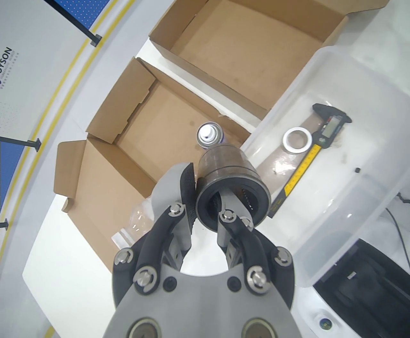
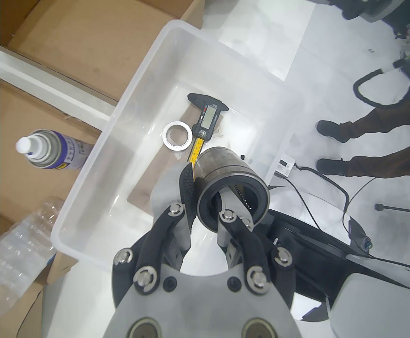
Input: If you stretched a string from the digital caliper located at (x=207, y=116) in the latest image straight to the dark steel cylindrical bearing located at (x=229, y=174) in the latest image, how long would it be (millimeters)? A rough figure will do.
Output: About 176 millimetres
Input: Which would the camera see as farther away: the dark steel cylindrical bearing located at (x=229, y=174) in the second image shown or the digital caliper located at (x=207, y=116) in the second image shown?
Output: The digital caliper
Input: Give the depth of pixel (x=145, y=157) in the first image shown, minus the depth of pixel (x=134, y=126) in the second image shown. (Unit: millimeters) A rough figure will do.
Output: 175 millimetres
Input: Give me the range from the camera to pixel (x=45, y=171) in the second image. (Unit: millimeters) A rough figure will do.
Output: About 238 millimetres
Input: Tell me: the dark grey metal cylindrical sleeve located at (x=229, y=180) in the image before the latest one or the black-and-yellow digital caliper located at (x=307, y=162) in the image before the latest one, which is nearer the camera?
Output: The dark grey metal cylindrical sleeve
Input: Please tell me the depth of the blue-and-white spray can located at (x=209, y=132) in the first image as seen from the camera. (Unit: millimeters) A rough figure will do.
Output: About 224 millimetres
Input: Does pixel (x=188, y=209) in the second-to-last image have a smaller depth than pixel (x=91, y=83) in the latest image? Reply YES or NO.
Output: YES
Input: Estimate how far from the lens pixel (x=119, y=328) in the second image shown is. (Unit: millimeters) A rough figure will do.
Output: About 47 millimetres
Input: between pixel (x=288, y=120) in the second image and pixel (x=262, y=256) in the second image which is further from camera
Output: Pixel (x=288, y=120) in the second image
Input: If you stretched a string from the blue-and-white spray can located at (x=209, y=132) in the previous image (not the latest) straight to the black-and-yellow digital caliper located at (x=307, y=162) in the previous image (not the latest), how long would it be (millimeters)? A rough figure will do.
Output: About 195 millimetres
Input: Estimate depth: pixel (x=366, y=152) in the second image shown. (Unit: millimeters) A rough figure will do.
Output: About 1090 millimetres
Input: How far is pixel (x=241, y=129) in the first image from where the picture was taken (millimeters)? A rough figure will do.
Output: About 269 millimetres
